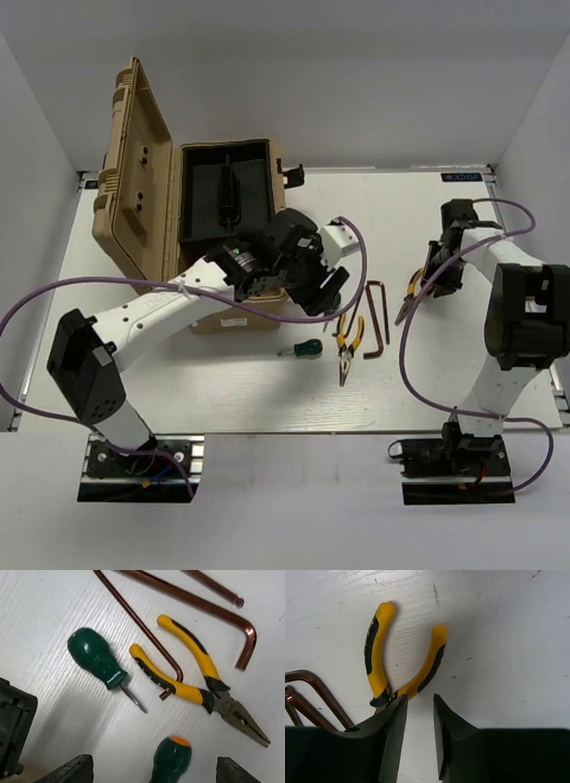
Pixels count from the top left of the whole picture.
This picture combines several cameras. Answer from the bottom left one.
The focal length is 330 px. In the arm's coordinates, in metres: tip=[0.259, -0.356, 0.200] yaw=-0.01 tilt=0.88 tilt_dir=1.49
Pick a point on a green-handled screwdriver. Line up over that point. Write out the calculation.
Green-handled screwdriver: at (169, 768)
Where the gripper would land: (144, 741)
Gap right in the picture ≈ 0.022 m
Gap up in the picture ≈ -0.024 m
Picture right, in the arm's axes = (cos(yaw), sin(yaw)) = (cos(-0.01), sin(-0.01)) = (1.000, -0.010)
Picture up, in the arm's axes = (-sin(yaw), cos(yaw)) = (0.010, 1.000)
Move = gap right × picture right + gap up × picture up = 0.022 × (1.000, -0.010) + (-0.024) × (0.010, 1.000) = (0.022, -0.024) m
Target = tip + move = (0.259, -0.356) + (0.022, -0.024) = (0.281, -0.380) m
Length of the move = √(0.022² + (-0.024)²) = 0.033 m
Lined up to begin with (within 0.02 m)? 0.033 ≥ 0.02, so no
